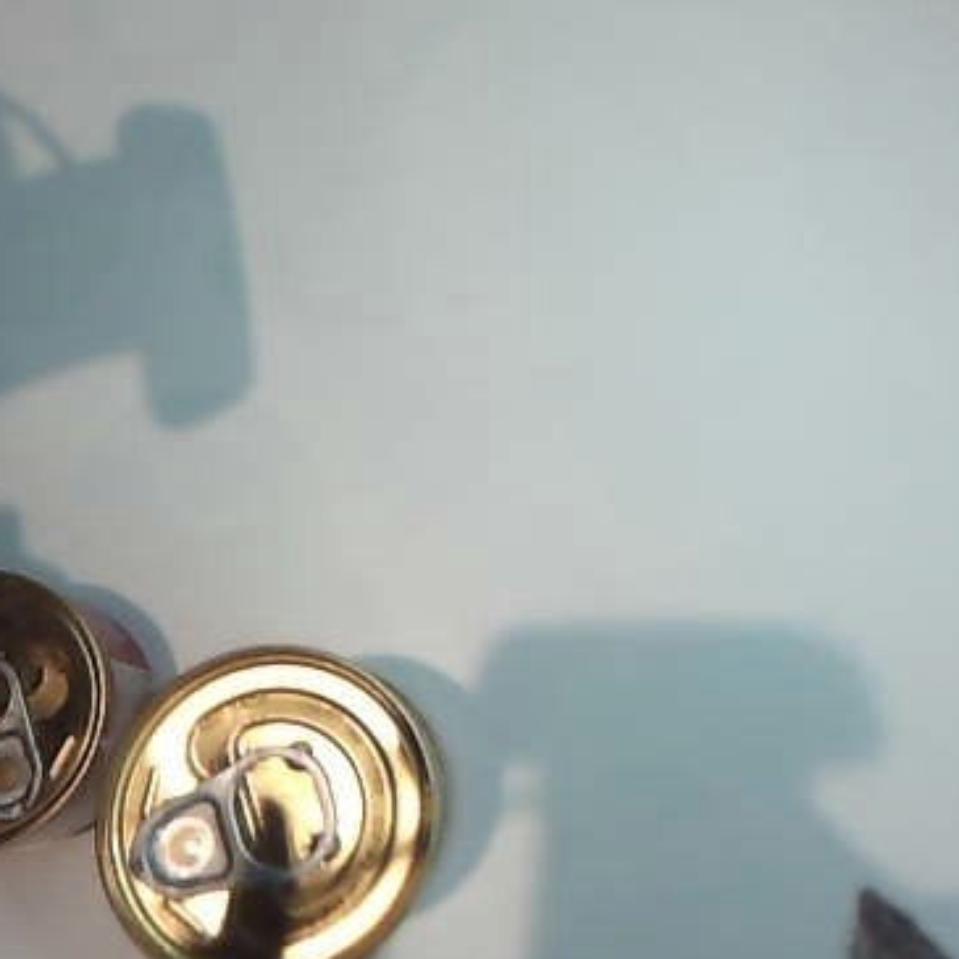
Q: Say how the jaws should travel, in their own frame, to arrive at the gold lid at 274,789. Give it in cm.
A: It's 2.9 centimetres to the left, 6.7 centimetres down and 7.1 centimetres forward in the gripper's frame.
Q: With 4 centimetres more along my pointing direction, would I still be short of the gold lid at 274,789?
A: Yes.
